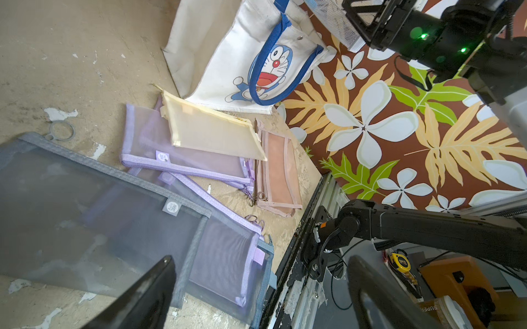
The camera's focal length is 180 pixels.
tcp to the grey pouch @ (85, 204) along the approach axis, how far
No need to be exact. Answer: About 0.11 meters
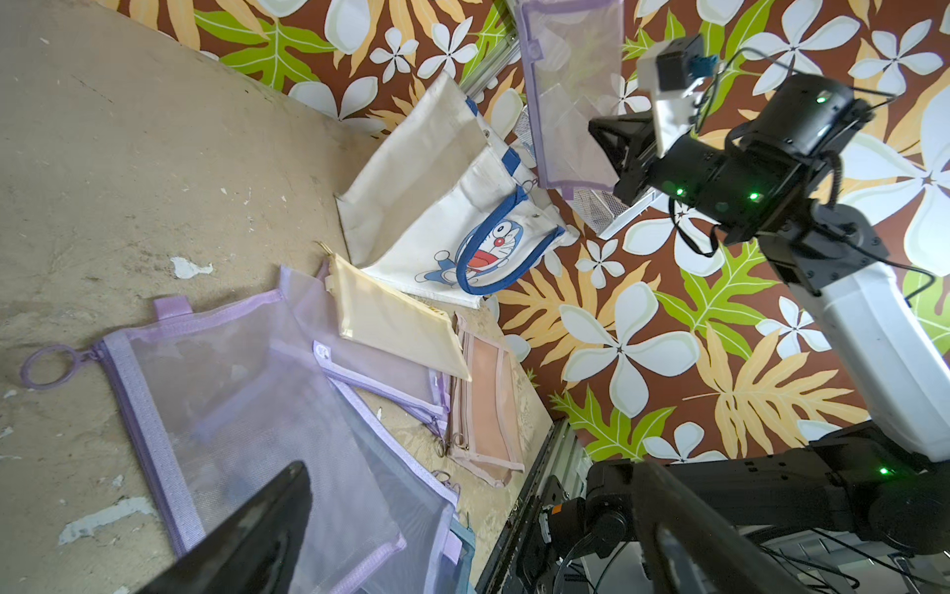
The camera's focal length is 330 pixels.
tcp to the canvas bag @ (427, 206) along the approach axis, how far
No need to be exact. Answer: About 0.35 meters
